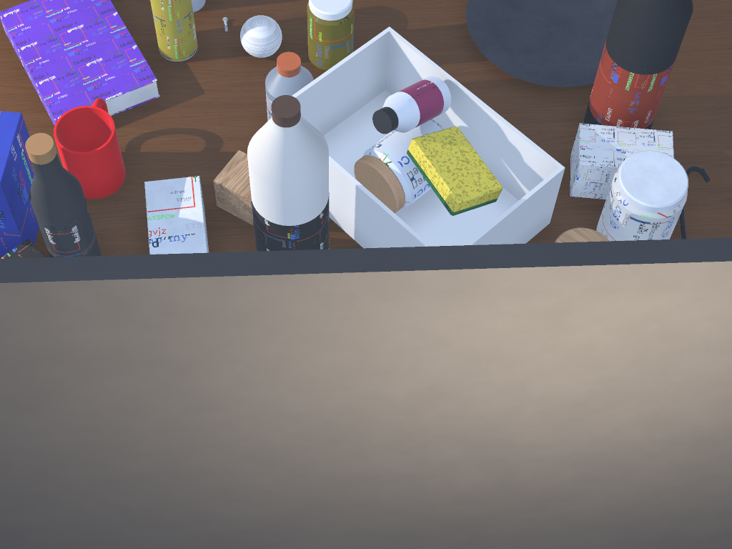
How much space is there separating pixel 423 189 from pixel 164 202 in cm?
31.7

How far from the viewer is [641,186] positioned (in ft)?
4.776

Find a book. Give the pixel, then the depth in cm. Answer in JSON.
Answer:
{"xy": [78, 55], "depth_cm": 166.4}

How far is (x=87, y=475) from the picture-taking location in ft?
3.861

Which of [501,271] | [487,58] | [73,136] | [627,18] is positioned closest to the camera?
[501,271]

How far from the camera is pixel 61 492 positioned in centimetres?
121.1

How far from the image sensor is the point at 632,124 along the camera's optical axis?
5.239 feet

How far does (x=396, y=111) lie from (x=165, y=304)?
64.4 cm

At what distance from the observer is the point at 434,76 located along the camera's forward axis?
1.543 m

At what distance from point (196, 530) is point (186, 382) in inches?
13.96

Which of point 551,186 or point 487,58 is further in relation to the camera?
point 487,58

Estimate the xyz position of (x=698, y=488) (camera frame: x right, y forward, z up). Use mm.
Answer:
(343, 1288, -221)

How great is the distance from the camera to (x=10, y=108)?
65.28 inches

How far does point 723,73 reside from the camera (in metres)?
1.719

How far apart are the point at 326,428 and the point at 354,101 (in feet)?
2.120

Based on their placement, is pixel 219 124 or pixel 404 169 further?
pixel 219 124

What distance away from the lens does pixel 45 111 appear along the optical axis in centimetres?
165.7

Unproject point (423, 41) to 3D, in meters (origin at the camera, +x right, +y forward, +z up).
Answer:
(0.080, 1.736, 0.324)
